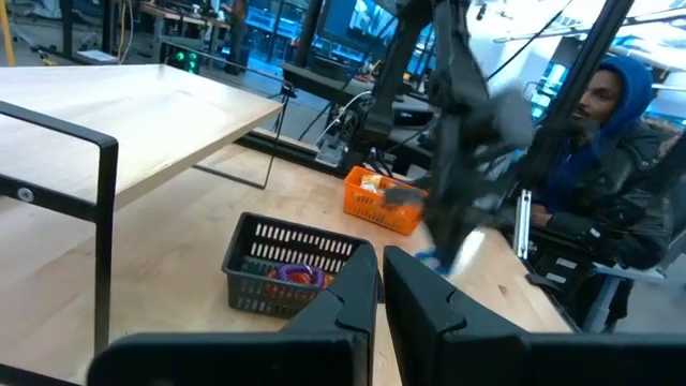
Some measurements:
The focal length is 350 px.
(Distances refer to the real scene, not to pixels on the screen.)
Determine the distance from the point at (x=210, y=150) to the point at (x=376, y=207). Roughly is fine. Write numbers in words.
three hundred forty-six millimetres

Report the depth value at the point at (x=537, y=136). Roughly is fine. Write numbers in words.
seven hundred thirteen millimetres

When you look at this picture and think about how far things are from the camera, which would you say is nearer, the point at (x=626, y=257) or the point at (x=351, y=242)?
the point at (x=351, y=242)

